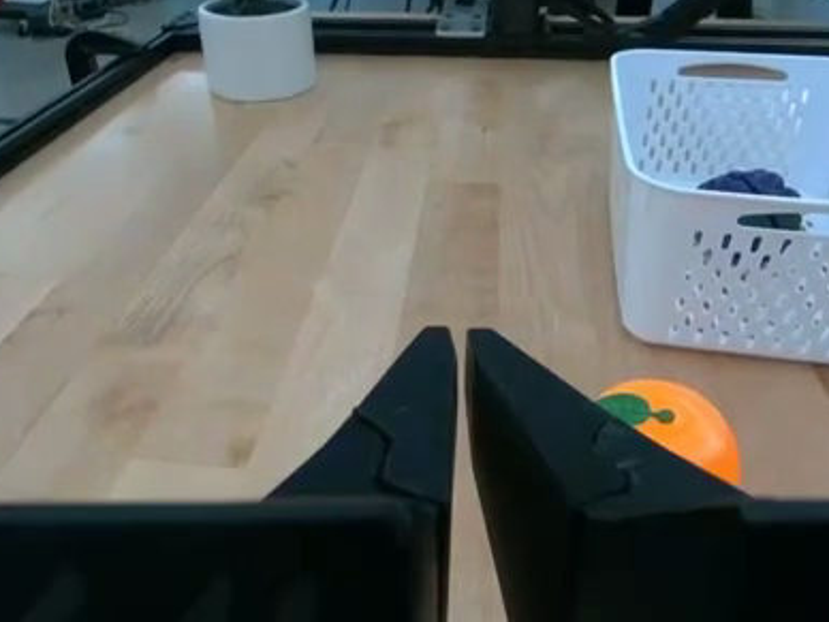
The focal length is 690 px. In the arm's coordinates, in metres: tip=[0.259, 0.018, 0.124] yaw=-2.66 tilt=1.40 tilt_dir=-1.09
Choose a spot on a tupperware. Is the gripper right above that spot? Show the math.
Tupperware: at (812, 206)
Where the gripper would land: below the picture
Gap right in the picture ≈ 0.144 m
Gap up in the picture ≈ 0.147 m
Picture right, in the arm's axes = (cos(yaw), sin(yaw)) = (cos(-2.66), sin(-2.66)) = (-0.886, -0.463)
Picture up, in the arm's axes = (-sin(yaw), cos(yaw)) = (0.463, -0.886)
Move = gap right * picture right + gap up * picture up = 0.144 * (-0.886, -0.463) + 0.147 * (0.463, -0.886) = (-0.060, -0.197) m
New position = tip + move = (0.259, 0.018) + (-0.060, -0.197) = (0.199, -0.179) m
Distance to move = sqrt((-0.060)^2 + (-0.197)^2) = 0.206 m
Lined up (within 0.02 m)? 0.206 >= 0.02, so no
